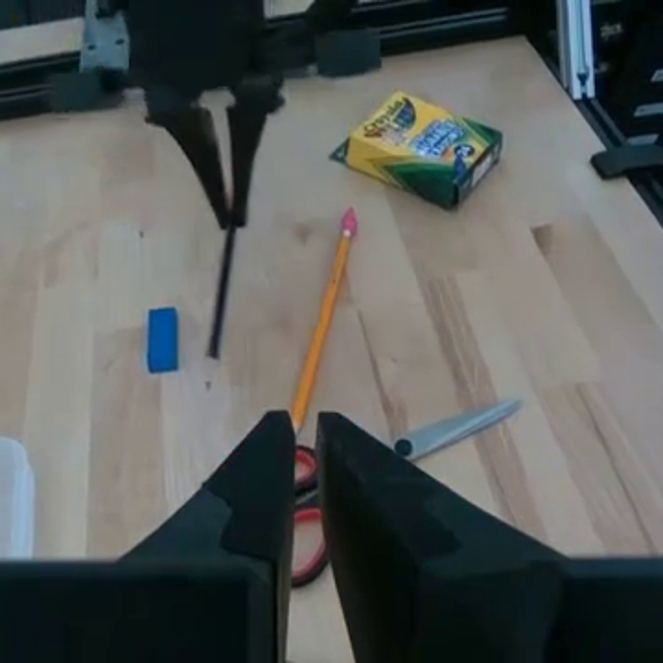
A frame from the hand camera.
If columns are counted from the image's left edge, is the scissors near (x=450, y=431)'s column number minus the orange pencil near (x=350, y=214)'s negative or positive?
Answer: Positive
If the orange pencil near (x=350, y=214) and the scissors near (x=450, y=431) traded places in a tray, with the scissors near (x=450, y=431) moving to where the orange pencil near (x=350, y=214) is, which way in the image would the scissors near (x=450, y=431) move, left or right?
Answer: Left
If you index the photo as a matrix with rows counted from the top, does the scissors near (x=450, y=431) sit in a later row than the orange pencil near (x=350, y=214)?
Answer: Yes
